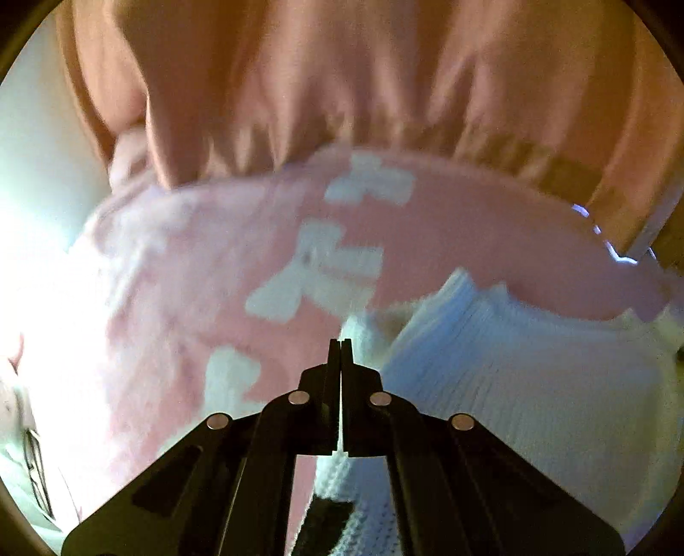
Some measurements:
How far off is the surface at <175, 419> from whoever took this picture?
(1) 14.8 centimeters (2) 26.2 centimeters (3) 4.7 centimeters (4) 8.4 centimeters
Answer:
(1) 14.8 centimeters
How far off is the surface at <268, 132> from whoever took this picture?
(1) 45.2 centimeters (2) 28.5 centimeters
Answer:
(2) 28.5 centimeters
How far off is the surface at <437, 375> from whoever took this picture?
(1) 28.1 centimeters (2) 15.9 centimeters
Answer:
(2) 15.9 centimeters
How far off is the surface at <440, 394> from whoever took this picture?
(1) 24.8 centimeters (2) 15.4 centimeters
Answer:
(2) 15.4 centimeters
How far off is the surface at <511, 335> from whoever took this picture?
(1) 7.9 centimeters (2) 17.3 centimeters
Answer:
(2) 17.3 centimeters
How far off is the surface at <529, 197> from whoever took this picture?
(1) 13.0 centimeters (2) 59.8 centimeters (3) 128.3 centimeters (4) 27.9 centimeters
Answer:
(4) 27.9 centimeters
